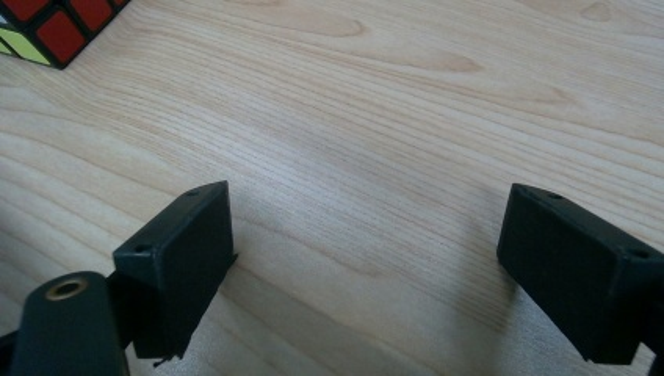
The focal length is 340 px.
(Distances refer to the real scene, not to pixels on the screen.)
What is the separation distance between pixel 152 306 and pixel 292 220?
53 mm

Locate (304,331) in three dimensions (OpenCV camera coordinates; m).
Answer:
(-0.007, 0.038, 0.091)

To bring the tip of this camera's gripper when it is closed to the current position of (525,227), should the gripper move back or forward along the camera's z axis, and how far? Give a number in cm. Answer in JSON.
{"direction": "back", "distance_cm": 3.3}

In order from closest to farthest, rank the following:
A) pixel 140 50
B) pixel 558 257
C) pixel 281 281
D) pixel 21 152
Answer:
pixel 558 257 → pixel 281 281 → pixel 21 152 → pixel 140 50

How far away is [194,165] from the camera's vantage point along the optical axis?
115 millimetres

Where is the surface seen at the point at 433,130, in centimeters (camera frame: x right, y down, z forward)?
(3.6, -2.0, 12.1)

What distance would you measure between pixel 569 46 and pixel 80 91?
199mm

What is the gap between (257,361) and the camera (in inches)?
3.44

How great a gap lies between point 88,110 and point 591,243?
0.16 meters

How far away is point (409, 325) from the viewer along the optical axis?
91 millimetres

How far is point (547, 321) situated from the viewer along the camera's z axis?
9.1 cm

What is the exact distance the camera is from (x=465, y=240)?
0.10 metres

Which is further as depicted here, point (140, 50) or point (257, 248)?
point (140, 50)

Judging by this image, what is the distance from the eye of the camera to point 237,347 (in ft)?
0.29

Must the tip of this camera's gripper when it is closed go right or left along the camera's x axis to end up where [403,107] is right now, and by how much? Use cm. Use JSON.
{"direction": "right", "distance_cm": 1.8}

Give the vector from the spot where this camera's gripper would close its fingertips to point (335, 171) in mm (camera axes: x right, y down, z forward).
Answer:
(-7, -12, 1)

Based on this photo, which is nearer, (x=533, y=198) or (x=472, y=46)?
(x=533, y=198)

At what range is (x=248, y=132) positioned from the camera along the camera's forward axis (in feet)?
0.40

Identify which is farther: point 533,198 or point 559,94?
point 559,94

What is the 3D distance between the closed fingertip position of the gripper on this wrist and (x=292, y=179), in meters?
0.02

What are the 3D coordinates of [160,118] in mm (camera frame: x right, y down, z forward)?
(-63, -26, 125)

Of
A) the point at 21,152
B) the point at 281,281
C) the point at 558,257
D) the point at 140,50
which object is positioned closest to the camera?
the point at 558,257

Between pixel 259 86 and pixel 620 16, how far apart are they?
0.529ft

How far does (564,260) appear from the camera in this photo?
0.07 m

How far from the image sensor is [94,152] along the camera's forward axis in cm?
11.8

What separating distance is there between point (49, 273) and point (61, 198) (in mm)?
25

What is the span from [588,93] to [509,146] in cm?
4.4
